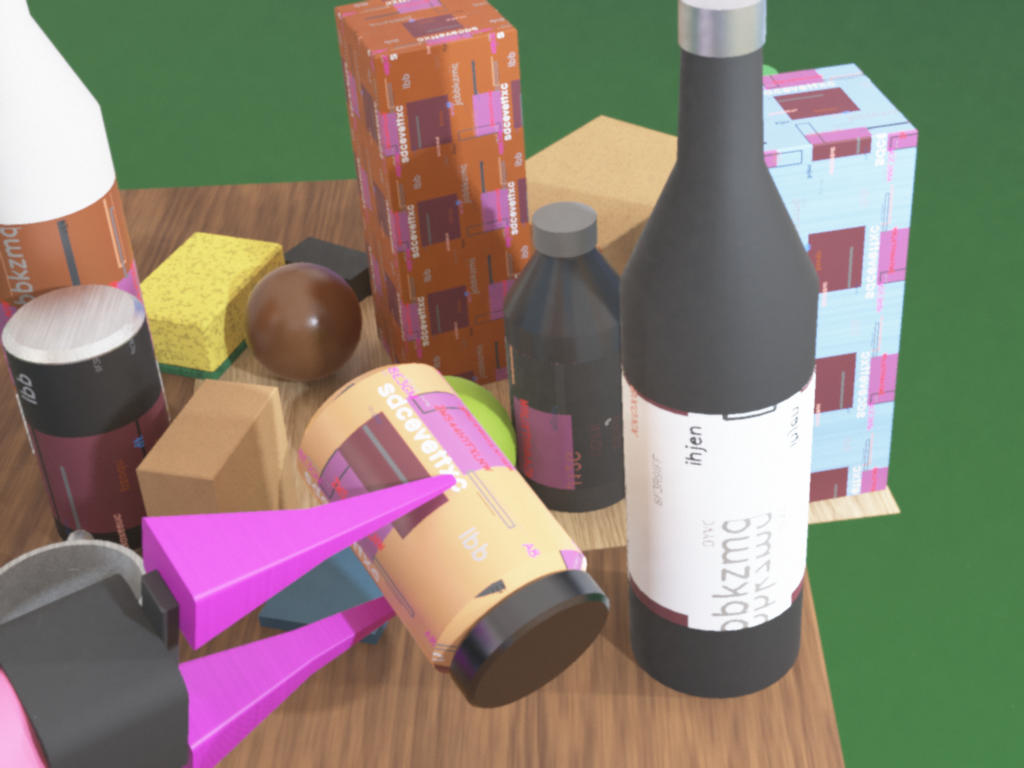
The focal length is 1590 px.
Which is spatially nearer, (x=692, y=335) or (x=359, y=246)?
(x=692, y=335)

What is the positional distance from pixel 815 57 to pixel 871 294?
2.895m

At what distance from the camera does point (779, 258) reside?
0.580 metres

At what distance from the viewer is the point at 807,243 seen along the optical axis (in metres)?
0.702

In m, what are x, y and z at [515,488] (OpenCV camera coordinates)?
(0.001, 0.038, 0.573)

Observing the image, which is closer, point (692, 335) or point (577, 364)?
point (692, 335)

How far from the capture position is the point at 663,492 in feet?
2.071

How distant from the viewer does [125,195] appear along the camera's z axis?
111.4cm

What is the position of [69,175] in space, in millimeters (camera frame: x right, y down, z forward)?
(-212, -100, 762)

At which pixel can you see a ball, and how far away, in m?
[302,322], 0.861 m

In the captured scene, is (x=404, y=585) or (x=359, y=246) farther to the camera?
(x=359, y=246)

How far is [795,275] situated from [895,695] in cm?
144.5

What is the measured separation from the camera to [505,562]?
0.547 m

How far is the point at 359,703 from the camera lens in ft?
2.282

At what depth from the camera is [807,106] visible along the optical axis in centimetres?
70.7

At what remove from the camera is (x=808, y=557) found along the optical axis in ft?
7.016

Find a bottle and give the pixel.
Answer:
(718,384)

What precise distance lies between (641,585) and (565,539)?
0.116 meters

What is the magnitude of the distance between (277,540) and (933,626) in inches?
64.55
